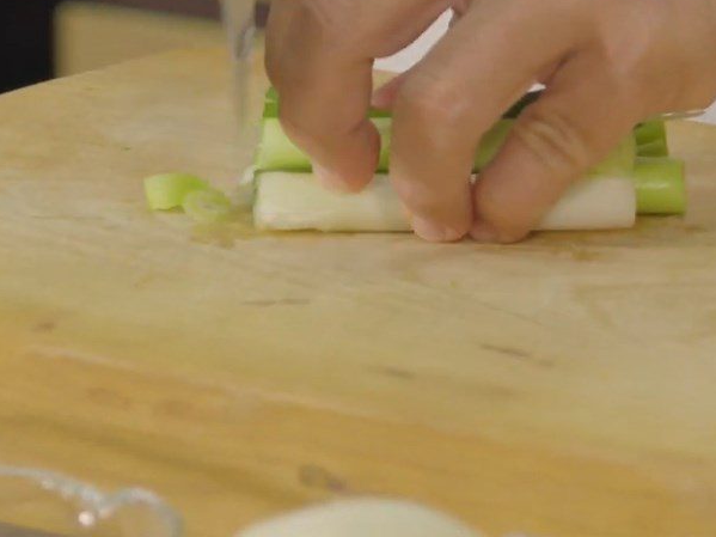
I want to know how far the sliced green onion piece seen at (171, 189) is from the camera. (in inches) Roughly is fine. Its depth is about 35 in.
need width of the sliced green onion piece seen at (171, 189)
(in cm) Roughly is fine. Around 1 cm, I'd say.
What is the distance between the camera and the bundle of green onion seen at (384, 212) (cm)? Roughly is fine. I'd say 86 cm.
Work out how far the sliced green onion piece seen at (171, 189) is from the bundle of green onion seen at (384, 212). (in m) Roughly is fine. Approximately 0.07 m.
